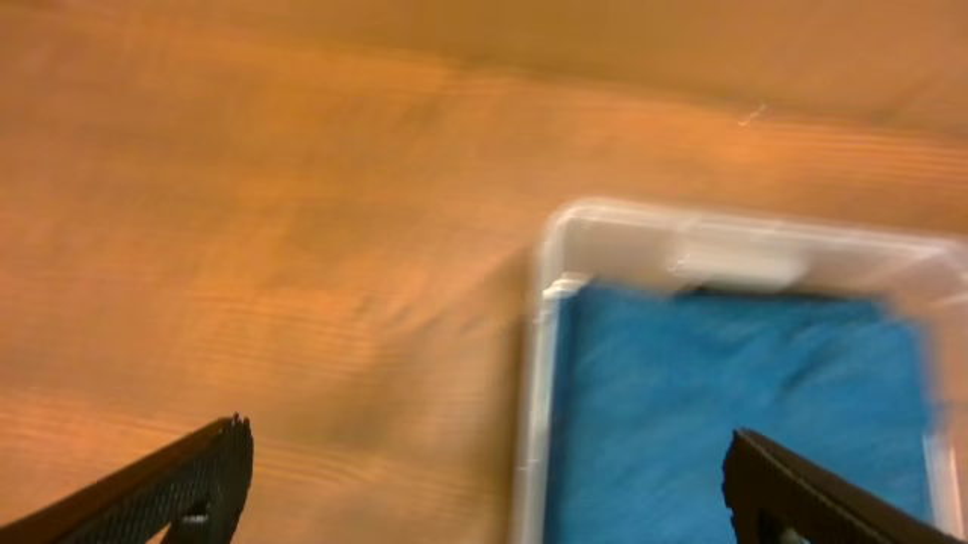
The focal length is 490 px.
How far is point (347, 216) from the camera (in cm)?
44.2
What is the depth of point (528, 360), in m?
0.412
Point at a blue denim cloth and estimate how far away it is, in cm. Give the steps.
Pixel: (687, 367)
Opposite edges: (554, 413), (929, 418)
Apparent size = √((929 - 554)² + (418 - 413)²) = 375 px
Real size ≈ 21.9 cm
Depth = focal length · real size / apparent size = 490 · 21.9 / 375 = 28.6 cm
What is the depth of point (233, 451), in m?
0.089
